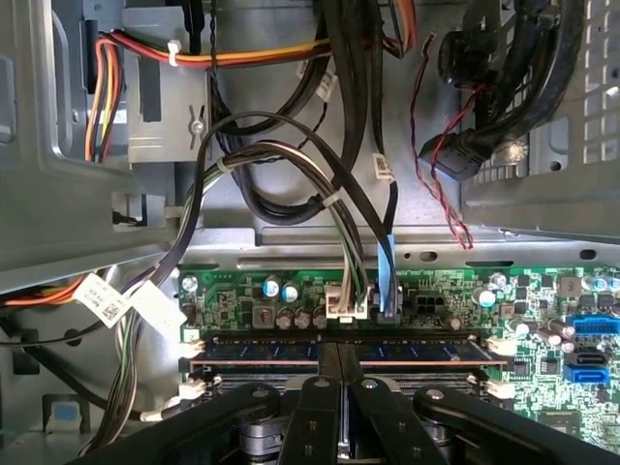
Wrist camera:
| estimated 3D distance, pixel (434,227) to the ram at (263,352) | 0.11 m |
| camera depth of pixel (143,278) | 0.17 m |
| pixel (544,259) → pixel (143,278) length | 0.20 m |
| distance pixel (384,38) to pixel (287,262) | 0.12 m |
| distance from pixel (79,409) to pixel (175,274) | 0.10 m |
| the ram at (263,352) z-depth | 0.19 m |
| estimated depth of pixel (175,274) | 0.20 m |
